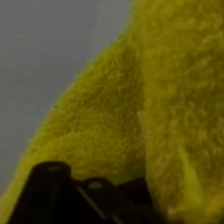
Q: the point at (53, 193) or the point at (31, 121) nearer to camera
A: the point at (53, 193)
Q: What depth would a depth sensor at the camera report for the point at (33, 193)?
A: 11 cm
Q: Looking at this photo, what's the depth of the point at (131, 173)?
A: 14 cm
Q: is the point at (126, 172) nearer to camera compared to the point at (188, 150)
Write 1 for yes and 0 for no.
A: 0
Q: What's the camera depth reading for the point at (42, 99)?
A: 42 cm
